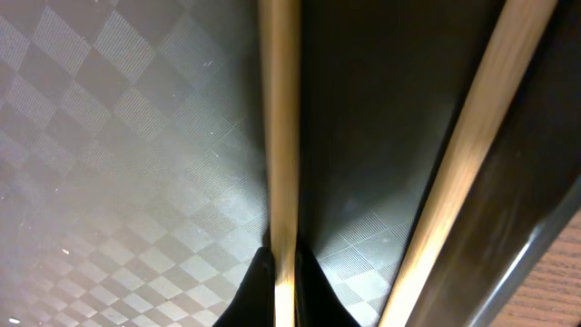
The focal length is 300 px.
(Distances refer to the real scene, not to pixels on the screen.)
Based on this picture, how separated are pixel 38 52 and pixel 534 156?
0.400 feet

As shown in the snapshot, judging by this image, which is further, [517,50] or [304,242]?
[304,242]

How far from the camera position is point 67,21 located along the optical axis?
7.0 cm

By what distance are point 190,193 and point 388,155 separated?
6.0cm

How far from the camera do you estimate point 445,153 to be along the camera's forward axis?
7.0cm

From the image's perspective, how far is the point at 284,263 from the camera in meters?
0.09

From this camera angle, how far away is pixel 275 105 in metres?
0.07

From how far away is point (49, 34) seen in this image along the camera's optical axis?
0.07 meters

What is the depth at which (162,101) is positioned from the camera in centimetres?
7.7

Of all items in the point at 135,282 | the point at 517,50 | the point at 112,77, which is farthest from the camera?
the point at 135,282

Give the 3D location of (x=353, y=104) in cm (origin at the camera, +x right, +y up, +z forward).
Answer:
(1.5, 1.3, 6.7)

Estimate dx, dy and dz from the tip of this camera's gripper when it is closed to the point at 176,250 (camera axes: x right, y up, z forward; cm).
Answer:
(-4.1, 0.2, 1.4)

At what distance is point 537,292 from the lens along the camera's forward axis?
87mm

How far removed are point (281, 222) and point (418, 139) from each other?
0.04 meters

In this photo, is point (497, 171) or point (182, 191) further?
point (182, 191)

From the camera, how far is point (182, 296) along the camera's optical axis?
0.12 metres

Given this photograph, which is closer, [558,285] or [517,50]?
[517,50]

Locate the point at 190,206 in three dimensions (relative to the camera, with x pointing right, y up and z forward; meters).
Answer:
(-0.031, -0.014, 0.095)

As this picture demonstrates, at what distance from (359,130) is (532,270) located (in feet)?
0.21

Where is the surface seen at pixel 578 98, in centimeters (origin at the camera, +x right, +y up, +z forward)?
(5.4, 1.2, 5.5)

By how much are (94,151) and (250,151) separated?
5.1 cm

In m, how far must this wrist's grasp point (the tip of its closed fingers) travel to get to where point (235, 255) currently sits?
0.02

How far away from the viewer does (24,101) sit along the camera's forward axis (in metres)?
0.09

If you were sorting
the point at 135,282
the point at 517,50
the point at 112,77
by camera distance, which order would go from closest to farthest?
the point at 517,50, the point at 112,77, the point at 135,282

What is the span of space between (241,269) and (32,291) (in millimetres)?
127

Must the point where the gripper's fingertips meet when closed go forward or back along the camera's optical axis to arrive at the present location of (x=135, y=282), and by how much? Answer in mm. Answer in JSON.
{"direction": "forward", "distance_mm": 32}

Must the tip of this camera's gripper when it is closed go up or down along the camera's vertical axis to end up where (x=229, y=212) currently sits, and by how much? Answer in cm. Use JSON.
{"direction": "up", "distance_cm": 1.9}
